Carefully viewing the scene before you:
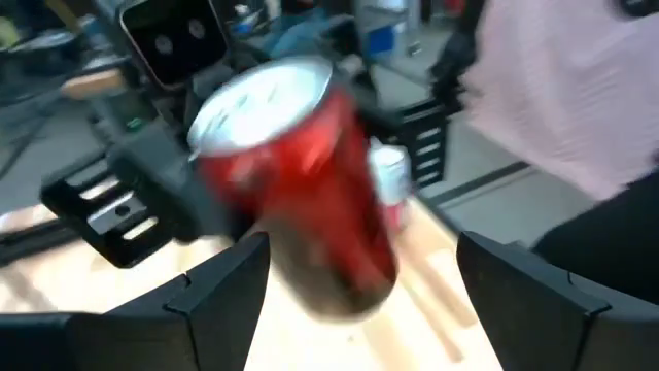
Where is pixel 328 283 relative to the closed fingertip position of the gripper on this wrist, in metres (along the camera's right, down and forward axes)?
(-0.012, 0.025, 0.046)

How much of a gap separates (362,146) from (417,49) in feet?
12.550

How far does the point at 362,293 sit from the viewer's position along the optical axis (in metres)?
0.167

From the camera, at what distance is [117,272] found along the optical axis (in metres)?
0.525

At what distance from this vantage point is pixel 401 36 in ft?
11.571

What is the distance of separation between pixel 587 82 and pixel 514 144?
0.544m

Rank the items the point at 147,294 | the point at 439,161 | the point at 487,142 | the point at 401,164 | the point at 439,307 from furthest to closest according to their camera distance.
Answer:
1. the point at 487,142
2. the point at 439,161
3. the point at 401,164
4. the point at 439,307
5. the point at 147,294

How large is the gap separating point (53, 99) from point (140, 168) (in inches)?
152.85

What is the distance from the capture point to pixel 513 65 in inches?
84.96

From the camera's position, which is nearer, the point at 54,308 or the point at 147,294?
the point at 147,294

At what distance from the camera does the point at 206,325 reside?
66mm

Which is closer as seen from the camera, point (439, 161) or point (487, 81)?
point (439, 161)

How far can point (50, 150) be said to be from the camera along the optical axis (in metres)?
2.697

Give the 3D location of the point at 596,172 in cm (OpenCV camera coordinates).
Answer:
(147.3, -9.3, 184.1)

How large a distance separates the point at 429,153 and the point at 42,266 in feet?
2.734

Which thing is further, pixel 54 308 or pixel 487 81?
pixel 487 81

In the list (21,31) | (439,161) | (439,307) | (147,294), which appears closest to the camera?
(147,294)

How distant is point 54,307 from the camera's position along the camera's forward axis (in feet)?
1.589

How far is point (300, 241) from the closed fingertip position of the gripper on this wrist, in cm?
3.7

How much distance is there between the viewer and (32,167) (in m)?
2.517

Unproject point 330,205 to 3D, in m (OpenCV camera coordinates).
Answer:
(-0.001, 0.006, 0.132)

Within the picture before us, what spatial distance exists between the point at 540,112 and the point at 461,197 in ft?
2.612

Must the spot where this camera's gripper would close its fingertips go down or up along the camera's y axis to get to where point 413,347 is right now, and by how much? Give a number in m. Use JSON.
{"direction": "down", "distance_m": 0.155}

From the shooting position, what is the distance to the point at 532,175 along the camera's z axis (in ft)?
6.451

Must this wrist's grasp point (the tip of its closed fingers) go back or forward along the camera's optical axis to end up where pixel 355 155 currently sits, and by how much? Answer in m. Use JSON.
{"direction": "forward", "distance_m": 0.023}

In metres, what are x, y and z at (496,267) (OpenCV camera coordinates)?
(0.042, 0.020, 0.085)

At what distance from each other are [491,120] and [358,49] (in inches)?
97.83
